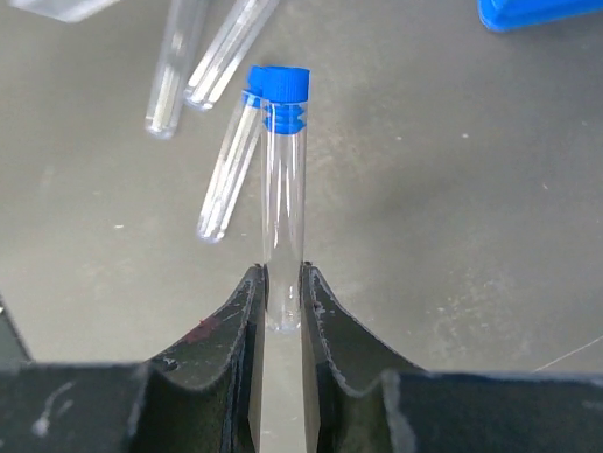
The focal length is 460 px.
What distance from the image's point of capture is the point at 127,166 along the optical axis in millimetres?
237

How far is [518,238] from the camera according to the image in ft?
0.649

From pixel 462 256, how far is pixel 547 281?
37mm

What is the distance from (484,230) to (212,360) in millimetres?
157

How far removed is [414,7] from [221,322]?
15.9 centimetres

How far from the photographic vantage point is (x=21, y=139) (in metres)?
0.251

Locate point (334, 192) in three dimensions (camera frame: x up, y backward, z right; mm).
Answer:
(16, -213, 15)

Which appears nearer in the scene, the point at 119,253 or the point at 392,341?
the point at 392,341

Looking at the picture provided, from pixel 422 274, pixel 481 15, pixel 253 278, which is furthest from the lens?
pixel 422 274

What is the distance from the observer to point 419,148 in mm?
200

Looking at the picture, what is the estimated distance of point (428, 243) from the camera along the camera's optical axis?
208 mm

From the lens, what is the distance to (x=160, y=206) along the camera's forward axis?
237 mm

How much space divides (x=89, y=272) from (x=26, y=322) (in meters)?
0.060

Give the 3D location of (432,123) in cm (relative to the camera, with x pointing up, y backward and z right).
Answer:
(4.5, -19.7, 5.6)

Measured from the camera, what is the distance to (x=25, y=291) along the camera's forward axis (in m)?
0.271

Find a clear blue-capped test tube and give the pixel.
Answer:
(284, 188)

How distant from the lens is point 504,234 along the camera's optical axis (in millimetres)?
199

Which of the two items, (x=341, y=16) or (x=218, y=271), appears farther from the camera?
(x=218, y=271)
